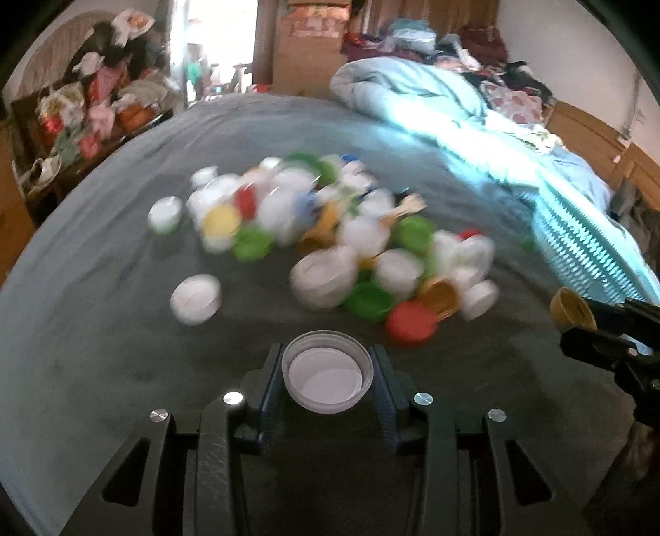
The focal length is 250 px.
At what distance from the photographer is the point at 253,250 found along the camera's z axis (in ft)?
0.601

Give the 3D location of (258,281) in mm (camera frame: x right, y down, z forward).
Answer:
(-48, -1, 172)

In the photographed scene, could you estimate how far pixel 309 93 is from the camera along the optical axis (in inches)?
47.90

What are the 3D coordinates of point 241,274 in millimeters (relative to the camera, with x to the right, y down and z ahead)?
(-61, -6, 175)

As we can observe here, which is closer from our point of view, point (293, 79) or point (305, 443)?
point (305, 443)

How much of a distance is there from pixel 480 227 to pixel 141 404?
39.5cm

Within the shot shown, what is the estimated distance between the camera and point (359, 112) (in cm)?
71.9

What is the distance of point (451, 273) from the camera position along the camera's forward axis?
0.166 metres

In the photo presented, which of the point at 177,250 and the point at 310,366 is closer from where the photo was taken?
the point at 310,366

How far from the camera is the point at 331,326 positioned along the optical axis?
0.505 ft

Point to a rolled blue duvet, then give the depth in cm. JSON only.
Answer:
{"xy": [413, 95], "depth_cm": 71.5}

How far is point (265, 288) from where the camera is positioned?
0.169 meters

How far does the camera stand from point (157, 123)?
1.092 metres

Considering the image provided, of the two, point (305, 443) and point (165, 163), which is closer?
point (305, 443)

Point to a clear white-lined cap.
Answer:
(327, 371)

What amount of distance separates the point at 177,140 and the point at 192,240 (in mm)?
361

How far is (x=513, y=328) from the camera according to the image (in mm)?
172

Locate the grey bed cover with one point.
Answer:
[103, 351]

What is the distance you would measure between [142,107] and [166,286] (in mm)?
1497

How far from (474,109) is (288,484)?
1.225m

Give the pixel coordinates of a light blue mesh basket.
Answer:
[586, 252]

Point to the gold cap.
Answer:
[571, 307]
